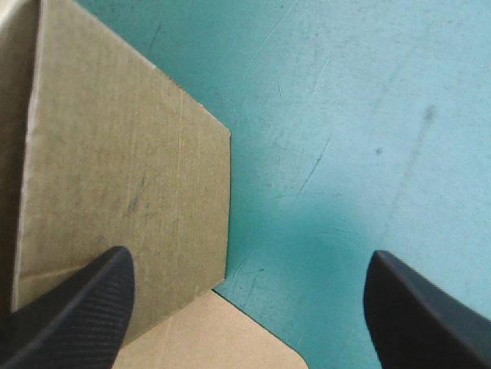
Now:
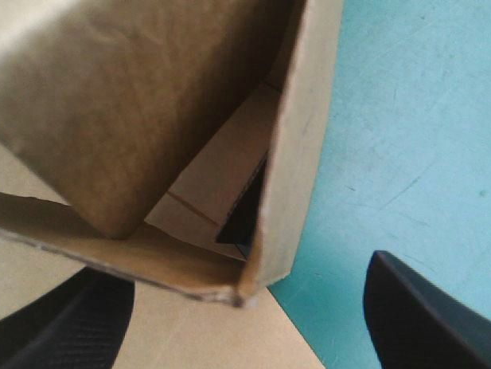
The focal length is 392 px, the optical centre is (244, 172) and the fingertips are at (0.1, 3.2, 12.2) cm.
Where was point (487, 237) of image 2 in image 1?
[394, 188]
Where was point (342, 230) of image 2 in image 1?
[272, 224]
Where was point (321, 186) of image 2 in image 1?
[241, 191]
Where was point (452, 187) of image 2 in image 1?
[352, 154]
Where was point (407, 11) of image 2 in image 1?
[266, 5]
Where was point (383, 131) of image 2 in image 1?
[279, 124]
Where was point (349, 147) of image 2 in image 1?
[255, 149]
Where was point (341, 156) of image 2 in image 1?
[251, 159]
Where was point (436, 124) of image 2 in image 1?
[322, 102]
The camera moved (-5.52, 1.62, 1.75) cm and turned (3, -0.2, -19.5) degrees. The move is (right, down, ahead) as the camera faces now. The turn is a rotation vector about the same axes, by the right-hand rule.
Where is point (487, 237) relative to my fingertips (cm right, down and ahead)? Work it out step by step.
Same point in image 1: (394, 188)
Lens distortion: small
With the camera's turn undone = (394, 188) rotated by (-3, 0.2, 19.5) degrees = (379, 258)
Parallax in x = 379 - 487 = -108 px
Pixels from centre = 379 - 244 = 135 px
Depth = (focal length · move right - pixels from centre · move ahead) / parallax = (392 · (-5.52) - 135 · 1.75) / (-108) = (-2163.84 - 236.25) / (-108) = -2400.09 / (-108) = 22.2 cm
Right of the camera ≈ 13.6 cm
Down from the camera ≈ 3.6 cm
Offset = (right, down, depth) - fingertips = (13.6, 3.6, 22.2) - (0.1, 3.2, 12.2) = (13.5, 0.4, 10.0) cm
Between the fingers? no
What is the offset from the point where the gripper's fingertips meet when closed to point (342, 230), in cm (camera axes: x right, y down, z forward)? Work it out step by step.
Same point in image 1: (272, 224)
Lens distortion: small
With the camera's turn undone = (272, 224) rotated by (-3, 0.2, 19.5) degrees = (251, 251)
Parallax in x = 251 - 342 = -91 px
Pixels from centre = 251 - 244 = 7 px
Depth = (focal length · move right - pixels from centre · move ahead) / parallax = (392 · (-5.52) - 7 · 1.75) / (-91) = (-2163.84 - 12.25) / (-91) = -2176.09 / (-91) = 23.9 cm
Right of the camera = (x - centre x) · depth / focal length = (342 - 244) · 23.9 / 392 = 6.0 cm
Down from the camera = (y - centre y) · depth / focal length = (230 - 172) · 23.9 / 392 = 3.5 cm
Offset = (right, down, depth) - fingertips = (6.0, 3.5, 23.9) - (0.1, 3.2, 12.2) = (5.9, 0.3, 11.7) cm
Between the fingers? no
